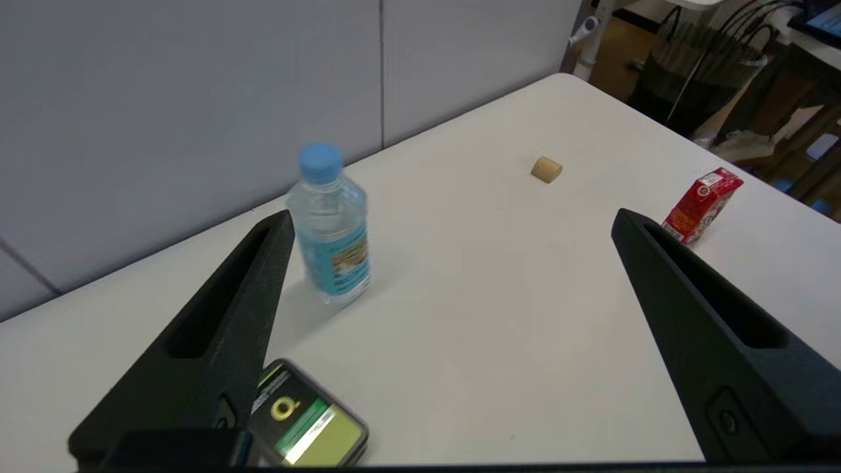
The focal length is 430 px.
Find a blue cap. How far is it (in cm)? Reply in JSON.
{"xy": [319, 158], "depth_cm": 31.3}
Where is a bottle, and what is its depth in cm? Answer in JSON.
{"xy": [328, 205], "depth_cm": 33.3}
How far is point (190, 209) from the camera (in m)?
0.463
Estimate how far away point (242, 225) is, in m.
0.497
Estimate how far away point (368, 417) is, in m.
0.367
